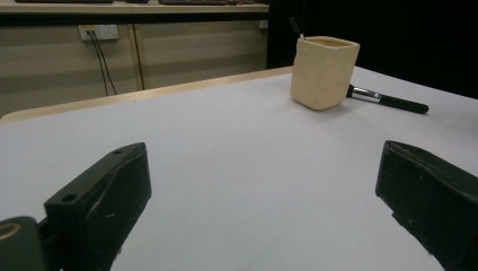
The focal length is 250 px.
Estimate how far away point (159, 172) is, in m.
0.271
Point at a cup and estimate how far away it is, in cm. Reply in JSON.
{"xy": [326, 55], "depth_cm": 37.0}
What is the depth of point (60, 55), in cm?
117.8
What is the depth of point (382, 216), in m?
0.232
